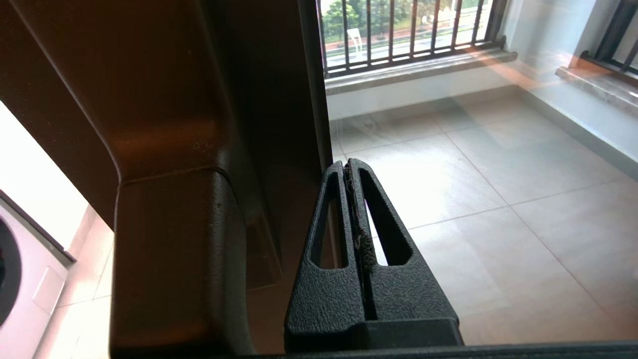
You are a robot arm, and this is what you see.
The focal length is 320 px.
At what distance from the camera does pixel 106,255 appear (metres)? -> Measured from the camera, pixel 106,255 is 1.33 m away.
